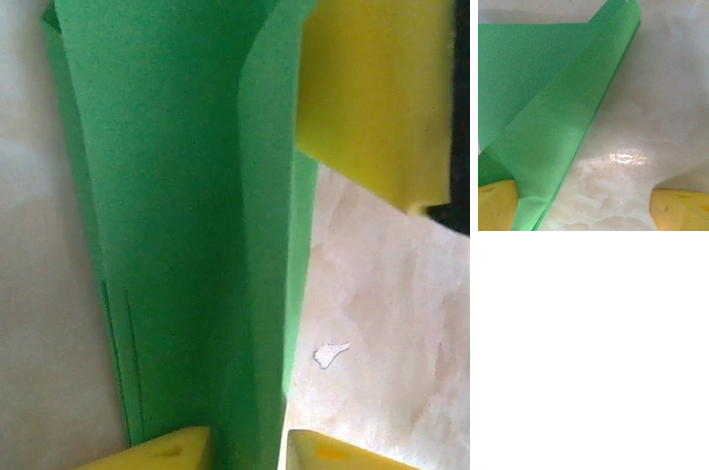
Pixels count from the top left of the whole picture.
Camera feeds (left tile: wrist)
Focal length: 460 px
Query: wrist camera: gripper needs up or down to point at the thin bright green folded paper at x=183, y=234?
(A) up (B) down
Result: A
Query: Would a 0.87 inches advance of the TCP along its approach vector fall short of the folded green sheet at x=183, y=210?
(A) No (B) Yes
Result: A
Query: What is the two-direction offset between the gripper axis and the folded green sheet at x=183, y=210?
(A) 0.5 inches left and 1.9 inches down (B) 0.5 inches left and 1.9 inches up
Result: B
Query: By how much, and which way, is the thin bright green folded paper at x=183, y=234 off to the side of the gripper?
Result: 0.5 inches left.
